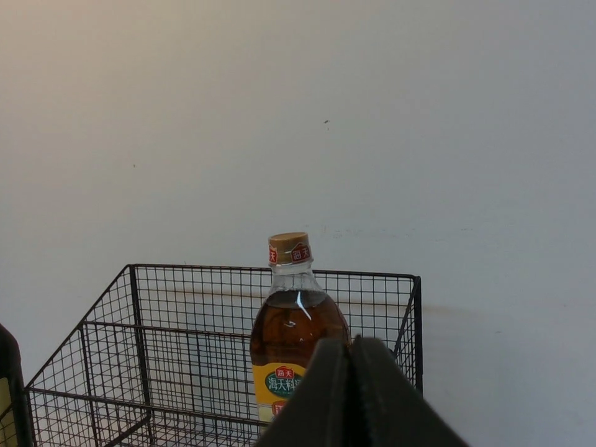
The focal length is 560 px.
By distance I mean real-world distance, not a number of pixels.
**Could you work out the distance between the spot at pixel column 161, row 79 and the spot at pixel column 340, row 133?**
241 mm

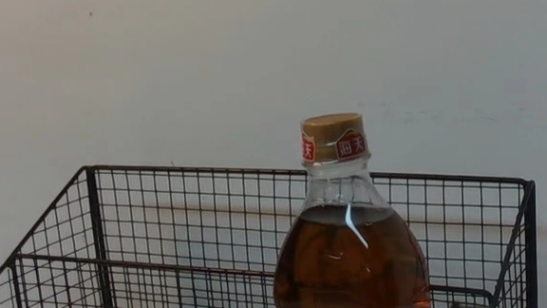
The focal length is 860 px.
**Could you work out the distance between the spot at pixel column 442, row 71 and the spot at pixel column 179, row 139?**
237 mm

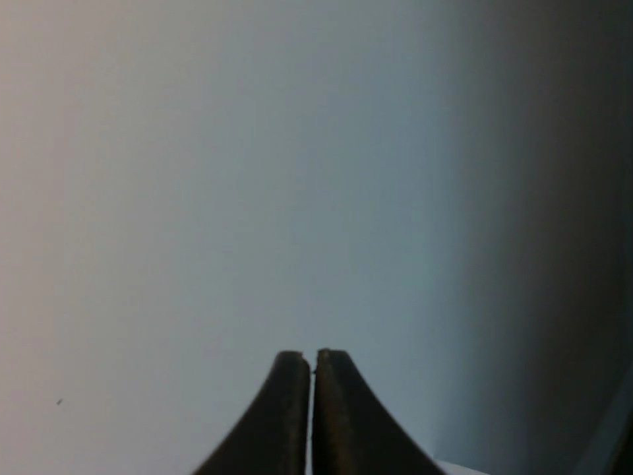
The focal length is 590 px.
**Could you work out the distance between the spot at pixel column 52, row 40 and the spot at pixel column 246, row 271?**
213 mm

